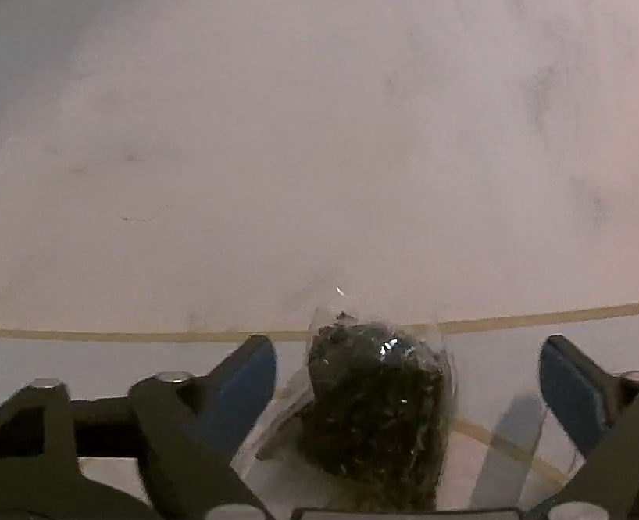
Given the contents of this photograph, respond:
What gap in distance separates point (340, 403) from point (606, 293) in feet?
0.292

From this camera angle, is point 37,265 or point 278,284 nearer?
point 278,284

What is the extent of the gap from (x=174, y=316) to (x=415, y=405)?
100 mm

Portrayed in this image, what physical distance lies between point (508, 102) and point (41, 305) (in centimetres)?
21.6

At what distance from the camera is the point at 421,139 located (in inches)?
8.51

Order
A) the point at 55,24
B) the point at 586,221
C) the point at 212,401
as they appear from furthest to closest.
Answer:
1. the point at 55,24
2. the point at 586,221
3. the point at 212,401

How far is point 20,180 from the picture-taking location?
11.14 inches

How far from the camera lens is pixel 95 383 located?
8.30 inches

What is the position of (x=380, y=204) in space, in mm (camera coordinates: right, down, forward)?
(22, -20, 208)

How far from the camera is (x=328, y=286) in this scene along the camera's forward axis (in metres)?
0.198

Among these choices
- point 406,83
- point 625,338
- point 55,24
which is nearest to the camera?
point 625,338

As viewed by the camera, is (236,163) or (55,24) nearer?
(236,163)

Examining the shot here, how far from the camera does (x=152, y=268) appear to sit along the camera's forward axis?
0.226 m

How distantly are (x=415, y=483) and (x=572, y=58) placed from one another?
0.581 feet

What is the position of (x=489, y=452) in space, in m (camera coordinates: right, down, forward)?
(0.047, 0.056, 0.156)

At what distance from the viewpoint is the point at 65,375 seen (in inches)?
8.59

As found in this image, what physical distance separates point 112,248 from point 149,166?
4.1 cm

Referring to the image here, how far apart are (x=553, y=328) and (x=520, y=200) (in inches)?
1.90

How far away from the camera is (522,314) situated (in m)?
0.172

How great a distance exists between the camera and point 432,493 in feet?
0.498

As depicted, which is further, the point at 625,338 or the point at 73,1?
the point at 73,1

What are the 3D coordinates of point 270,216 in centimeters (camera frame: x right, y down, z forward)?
(-1.9, -1.6, 22.0)

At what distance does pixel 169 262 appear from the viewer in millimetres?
225
